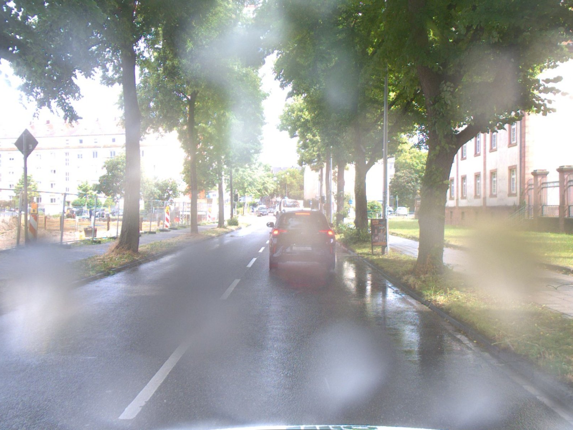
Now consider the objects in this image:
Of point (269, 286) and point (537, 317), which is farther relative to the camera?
point (269, 286)

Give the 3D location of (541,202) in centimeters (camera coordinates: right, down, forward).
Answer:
(1586, -75, 3560)

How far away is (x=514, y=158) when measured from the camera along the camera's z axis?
3954 centimetres

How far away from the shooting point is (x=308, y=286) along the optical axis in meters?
12.5

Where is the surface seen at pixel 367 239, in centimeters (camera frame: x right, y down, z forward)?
(346, 100, 2473)

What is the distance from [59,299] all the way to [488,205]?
128 feet

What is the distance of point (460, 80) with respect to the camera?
41.5ft

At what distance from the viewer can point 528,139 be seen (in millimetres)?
37631

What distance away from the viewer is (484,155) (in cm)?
4568

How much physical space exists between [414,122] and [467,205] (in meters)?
29.4

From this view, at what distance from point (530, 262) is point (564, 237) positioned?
13.7 metres

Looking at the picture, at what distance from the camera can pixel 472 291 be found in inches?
415

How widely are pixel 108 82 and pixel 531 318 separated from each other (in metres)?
19.4

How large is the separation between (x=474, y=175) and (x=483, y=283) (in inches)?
1502

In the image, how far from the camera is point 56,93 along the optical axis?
20260 mm

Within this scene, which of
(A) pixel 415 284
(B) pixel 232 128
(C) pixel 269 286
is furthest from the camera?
(B) pixel 232 128

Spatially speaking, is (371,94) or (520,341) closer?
(520,341)

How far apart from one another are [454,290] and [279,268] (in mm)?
6647

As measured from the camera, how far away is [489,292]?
10.4 metres

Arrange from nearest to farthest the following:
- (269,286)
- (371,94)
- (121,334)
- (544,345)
(544,345) < (121,334) < (269,286) < (371,94)

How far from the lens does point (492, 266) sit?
15.9m

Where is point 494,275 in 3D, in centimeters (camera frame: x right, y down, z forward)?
(497, 137, 1369)

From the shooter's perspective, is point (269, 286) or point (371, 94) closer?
point (269, 286)
